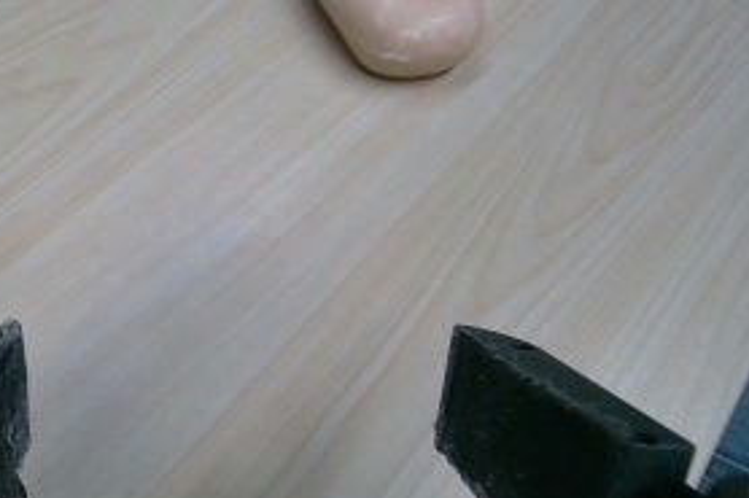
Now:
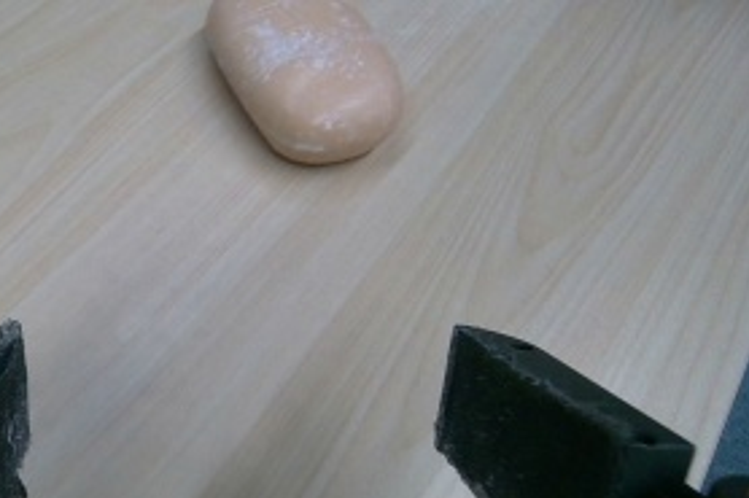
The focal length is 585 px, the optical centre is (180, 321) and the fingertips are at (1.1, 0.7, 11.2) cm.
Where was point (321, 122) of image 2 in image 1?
[410, 33]
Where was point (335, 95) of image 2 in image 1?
[425, 9]
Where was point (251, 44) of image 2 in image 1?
out of view
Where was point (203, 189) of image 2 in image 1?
[290, 96]
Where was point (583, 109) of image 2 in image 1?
[650, 48]
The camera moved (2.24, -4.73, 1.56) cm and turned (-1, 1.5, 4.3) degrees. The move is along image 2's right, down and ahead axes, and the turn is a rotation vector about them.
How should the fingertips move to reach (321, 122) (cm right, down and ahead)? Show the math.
Same point in image 1: (410, 33)
Lens distortion: small
With the camera's turn undone = (410, 33) rotated by (1, -1.5, -4.3) degrees = (372, 7)
Disparity in y = 7 − 122 = -115 px
Pixels from centre = 7 − 321 = -314 px
Depth = (focal length × move down − pixels from centre × move ahead) ÷ disparity = (585 × (-4.73) − (-314) × 1.56) ÷ (-115) = (-2767.05 − (-489.84)) ÷ (-115) = -2277.21 ÷ (-115) = 19.8 cm
Right of the camera = (x − centre x) × depth ÷ focal length = (321 − 180) × 19.8 ÷ 585 = 4.8 cm
Down from the camera = (y − centre y) × depth ÷ focal length = (122 − 321) × 19.8 ÷ 585 = -6.7 cm
Offset = (right, down, depth) − fingertips = (4.8, -6.7, 19.8) − (1.1, 0.7, 11.2) = (3.7, -7.4, 8.6) cm
Would closing now pinch that exact spot? no
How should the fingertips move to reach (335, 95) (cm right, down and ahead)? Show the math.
Same point in image 1: (425, 9)
Lens distortion: small
With the camera's turn undone = (425, 9) rotated by (1, -1.5, -4.3) degrees = (385, -18)
Disparity in y = -18 − 95 = -113 px
Pixels from centre = -18 − 321 = -339 px
Depth = (focal length × move down − pixels from centre × move ahead) ÷ disparity = (585 × (-4.73) − (-339) × 1.56) ÷ (-113) = (-2767.05 − (-528.84)) ÷ (-113) = -2238.21 ÷ (-113) = 19.8 cm
Right of the camera = (x − centre x) × depth ÷ focal length = (335 − 180) × 19.8 ÷ 585 = 5.2 cm
Down from the camera = (y − centre y) × depth ÷ focal length = (95 − 321) × 19.8 ÷ 585 = -7.6 cm
Offset = (right, down, depth) − fingertips = (5.2, -7.6, 19.8) − (1.1, 0.7, 11.2) = (4.1, -8.3, 8.6) cm
Would closing now pinch that exact spot? no
